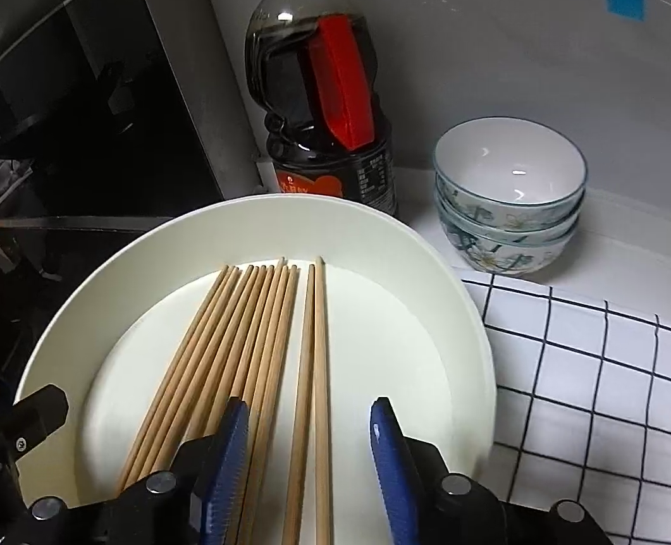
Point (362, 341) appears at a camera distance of 248 millimeters.
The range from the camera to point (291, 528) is 168 millimeters.
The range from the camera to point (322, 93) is 253 millimeters.
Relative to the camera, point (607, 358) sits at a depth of 220 millimeters.
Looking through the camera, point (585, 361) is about 224 millimeters away.
